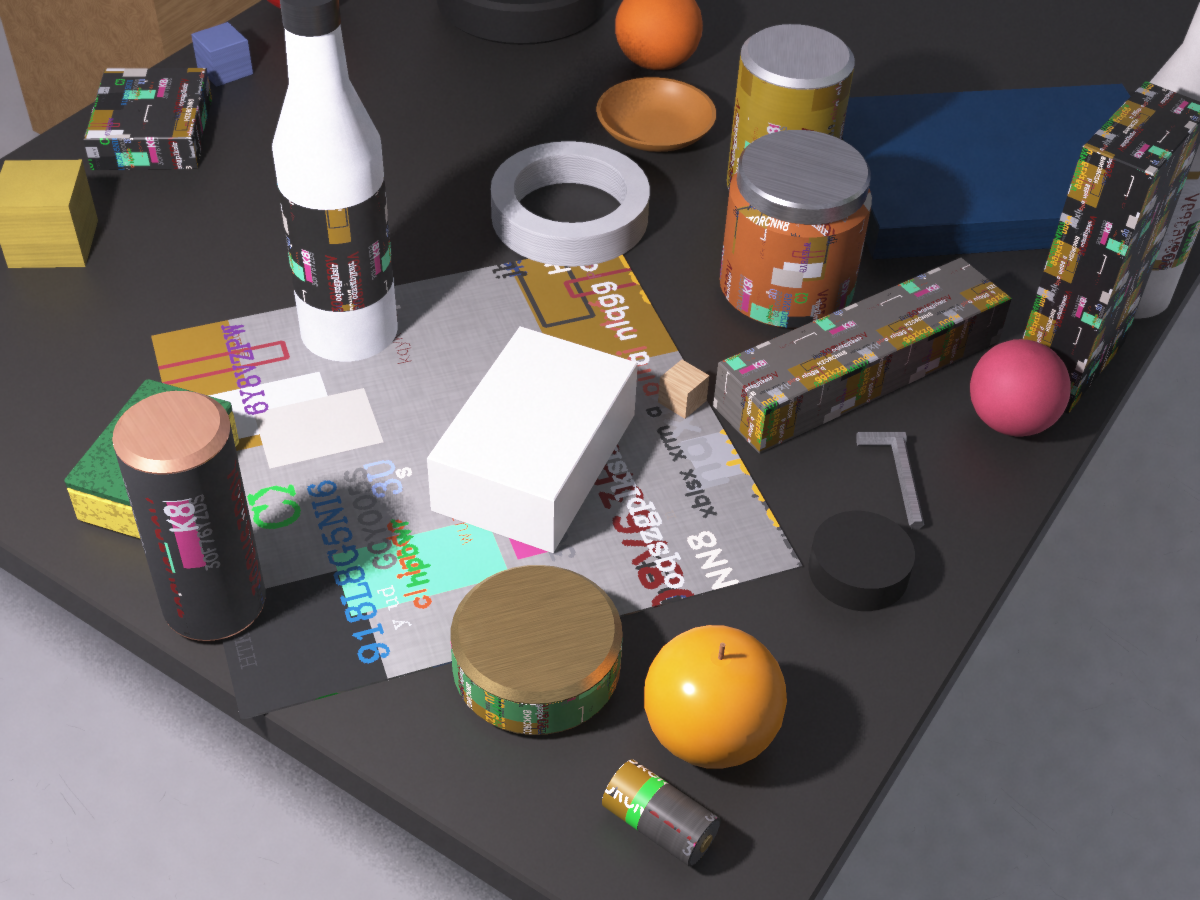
Along the camera's viewing axis, the cube at (x=683, y=389) is 88.3 centimeters out.
The distance from the camera to the box at (x=149, y=119) is 104.8 centimeters.
Measured from the camera, point (x=645, y=860) is 69.8 centimeters away.
The distance from the box at (x=149, y=119) to the cube at (x=683, y=389) is 44.2 centimeters.
